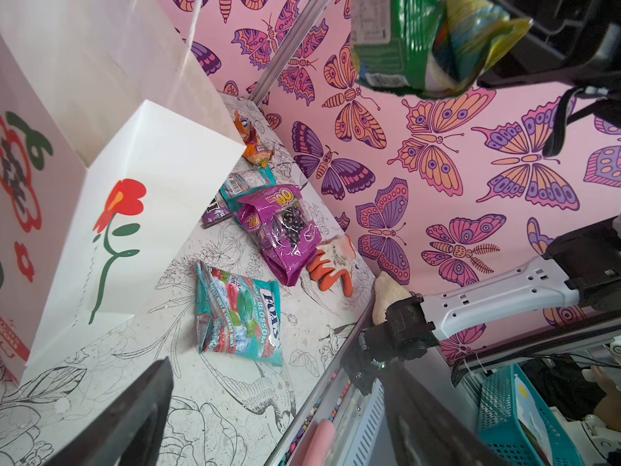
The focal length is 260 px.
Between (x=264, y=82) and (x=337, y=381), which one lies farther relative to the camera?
(x=264, y=82)

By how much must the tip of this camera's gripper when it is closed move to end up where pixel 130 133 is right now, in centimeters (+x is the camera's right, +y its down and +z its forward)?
(-7.1, -9.2, 1.5)

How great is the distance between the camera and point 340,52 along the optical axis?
2.600 ft

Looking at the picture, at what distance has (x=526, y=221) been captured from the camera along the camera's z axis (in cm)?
67.6

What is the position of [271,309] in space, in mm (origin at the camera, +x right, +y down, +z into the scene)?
(-66, 116, 421)

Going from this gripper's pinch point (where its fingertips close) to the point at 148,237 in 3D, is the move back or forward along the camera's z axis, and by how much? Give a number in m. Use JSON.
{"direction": "forward", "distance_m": 0.084}

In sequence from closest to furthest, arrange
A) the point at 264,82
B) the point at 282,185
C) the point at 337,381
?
the point at 337,381 → the point at 282,185 → the point at 264,82

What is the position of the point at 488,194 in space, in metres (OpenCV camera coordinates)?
(0.429, -0.090, 0.699)

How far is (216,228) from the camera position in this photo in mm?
453

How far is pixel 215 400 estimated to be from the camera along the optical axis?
312mm

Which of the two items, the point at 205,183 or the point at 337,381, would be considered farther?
the point at 337,381

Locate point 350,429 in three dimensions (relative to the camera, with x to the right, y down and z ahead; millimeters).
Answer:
(61, 295, 436)

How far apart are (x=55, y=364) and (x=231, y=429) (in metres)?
0.20

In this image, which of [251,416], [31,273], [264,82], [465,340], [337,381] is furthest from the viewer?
[264,82]

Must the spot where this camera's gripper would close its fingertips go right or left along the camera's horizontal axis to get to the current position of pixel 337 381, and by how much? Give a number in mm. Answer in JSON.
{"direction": "right", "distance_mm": 56}

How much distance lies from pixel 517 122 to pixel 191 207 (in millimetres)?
753

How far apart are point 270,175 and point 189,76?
1.589ft

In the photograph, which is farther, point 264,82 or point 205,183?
point 264,82

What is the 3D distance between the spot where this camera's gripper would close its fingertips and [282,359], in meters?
0.33

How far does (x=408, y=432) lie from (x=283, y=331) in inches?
14.82

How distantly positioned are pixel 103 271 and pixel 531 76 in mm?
323

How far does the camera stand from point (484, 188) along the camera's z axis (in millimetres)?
699

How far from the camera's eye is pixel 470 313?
46.1cm

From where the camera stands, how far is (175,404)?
0.917ft

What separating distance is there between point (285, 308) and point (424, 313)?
247 mm

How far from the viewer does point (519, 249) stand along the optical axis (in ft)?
2.27

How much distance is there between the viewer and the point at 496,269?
2.368 feet
